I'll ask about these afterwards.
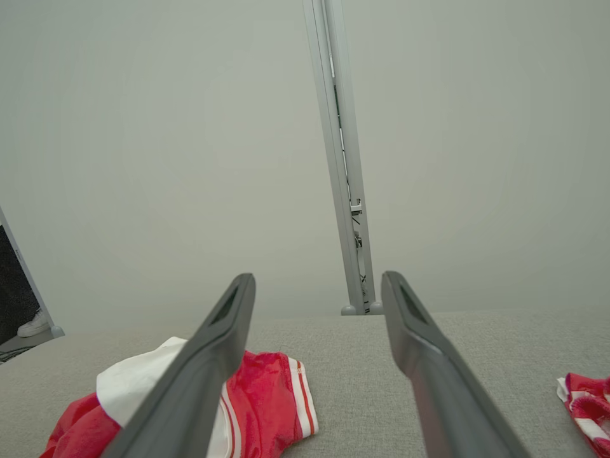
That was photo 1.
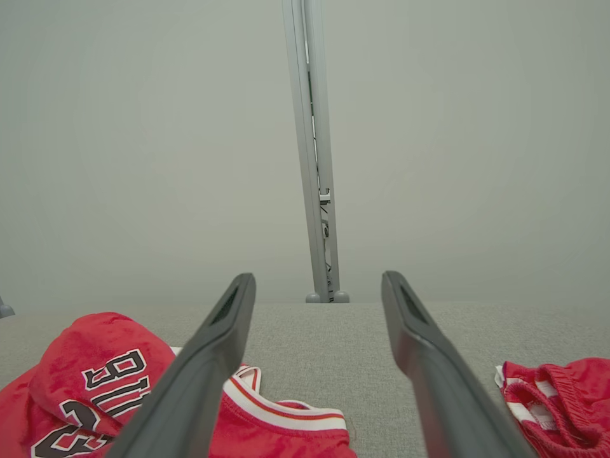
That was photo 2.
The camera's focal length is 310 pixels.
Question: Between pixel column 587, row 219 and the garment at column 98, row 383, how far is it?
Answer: approx. 0.889 metres

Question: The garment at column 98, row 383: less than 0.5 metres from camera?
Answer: yes

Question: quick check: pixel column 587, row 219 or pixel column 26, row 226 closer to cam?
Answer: pixel column 587, row 219

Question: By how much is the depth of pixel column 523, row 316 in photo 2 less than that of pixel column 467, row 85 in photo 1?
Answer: 0.207 metres

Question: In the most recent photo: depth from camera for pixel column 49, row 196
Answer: approx. 0.814 metres

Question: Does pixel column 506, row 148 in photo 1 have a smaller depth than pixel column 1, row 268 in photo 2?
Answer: yes

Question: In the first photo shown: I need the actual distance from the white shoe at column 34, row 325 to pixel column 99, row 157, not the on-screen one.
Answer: approx. 1.435 metres

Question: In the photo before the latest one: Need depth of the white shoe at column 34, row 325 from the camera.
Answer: approx. 1.646 metres

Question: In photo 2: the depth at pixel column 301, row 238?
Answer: approx. 0.755 metres

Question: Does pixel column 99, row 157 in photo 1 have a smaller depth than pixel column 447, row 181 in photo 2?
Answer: no

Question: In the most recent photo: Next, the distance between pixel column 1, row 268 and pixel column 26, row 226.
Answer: approx. 0.190 metres

